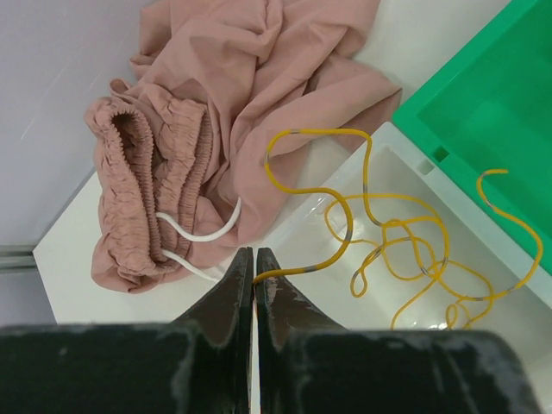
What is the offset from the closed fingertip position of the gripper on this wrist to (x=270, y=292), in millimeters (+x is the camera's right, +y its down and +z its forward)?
(6, 3, -53)

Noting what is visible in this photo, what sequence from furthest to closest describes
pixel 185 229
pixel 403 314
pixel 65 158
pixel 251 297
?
pixel 65 158
pixel 185 229
pixel 403 314
pixel 251 297

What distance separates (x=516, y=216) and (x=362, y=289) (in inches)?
5.19

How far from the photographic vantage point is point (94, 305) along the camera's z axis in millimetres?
442

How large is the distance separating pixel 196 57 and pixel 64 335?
281 mm

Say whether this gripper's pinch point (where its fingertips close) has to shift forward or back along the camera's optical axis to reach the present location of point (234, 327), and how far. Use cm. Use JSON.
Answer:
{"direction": "back", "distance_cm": 7.6}

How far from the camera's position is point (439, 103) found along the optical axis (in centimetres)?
21.2

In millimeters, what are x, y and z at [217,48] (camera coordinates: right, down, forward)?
(-45, -122, 286)

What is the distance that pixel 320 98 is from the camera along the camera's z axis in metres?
0.261

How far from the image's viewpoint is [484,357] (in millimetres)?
32

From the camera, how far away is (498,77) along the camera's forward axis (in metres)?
0.231

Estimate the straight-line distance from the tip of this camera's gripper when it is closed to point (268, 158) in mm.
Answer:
132

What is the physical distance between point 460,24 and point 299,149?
5.69 inches

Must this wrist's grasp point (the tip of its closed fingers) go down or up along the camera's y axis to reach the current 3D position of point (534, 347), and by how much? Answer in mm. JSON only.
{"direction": "down", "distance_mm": 67}

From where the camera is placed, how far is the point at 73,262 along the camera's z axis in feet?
1.540

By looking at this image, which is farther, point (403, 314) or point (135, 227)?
point (135, 227)

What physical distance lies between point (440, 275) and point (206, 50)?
0.777ft

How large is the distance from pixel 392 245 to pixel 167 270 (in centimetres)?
19.4

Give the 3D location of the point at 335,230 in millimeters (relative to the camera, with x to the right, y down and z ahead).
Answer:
(47, 19, 294)

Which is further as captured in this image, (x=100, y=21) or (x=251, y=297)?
(x=100, y=21)

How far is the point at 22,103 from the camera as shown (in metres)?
0.370

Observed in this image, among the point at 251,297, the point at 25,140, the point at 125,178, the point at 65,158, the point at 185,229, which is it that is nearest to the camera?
the point at 251,297

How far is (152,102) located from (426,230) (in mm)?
243

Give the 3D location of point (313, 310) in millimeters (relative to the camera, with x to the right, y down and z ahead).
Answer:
(8, 23, 85)

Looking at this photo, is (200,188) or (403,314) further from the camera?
(200,188)

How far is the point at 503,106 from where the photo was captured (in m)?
0.252

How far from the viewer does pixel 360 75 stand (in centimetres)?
25.8
